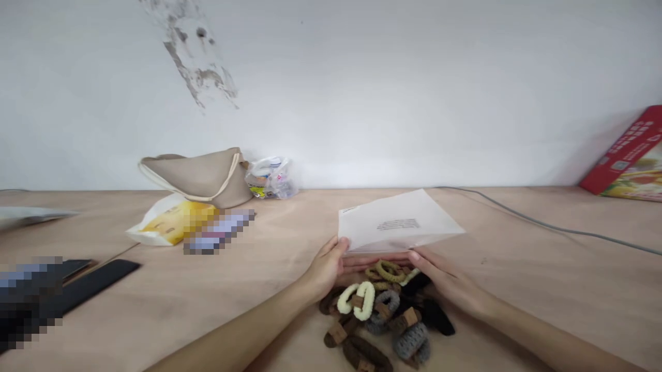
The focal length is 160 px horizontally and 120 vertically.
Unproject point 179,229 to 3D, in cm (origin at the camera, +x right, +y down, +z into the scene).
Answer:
(-37.8, 13.8, 38.8)

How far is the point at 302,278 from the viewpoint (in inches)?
8.65

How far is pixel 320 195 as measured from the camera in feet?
1.83

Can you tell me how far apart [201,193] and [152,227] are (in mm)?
142

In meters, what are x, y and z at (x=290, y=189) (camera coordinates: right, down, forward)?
(-0.162, 0.014, 0.546)

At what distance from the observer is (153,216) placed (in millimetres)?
378

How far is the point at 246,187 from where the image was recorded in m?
0.53

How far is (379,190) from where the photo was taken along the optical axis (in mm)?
548

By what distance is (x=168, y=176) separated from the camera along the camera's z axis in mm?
446

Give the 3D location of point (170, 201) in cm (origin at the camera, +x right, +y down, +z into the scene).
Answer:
(-43.3, 5.4, 42.0)

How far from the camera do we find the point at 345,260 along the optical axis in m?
0.28

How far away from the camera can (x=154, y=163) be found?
438 millimetres

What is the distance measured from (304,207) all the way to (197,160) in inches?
13.75

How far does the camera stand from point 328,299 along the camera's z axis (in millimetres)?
237
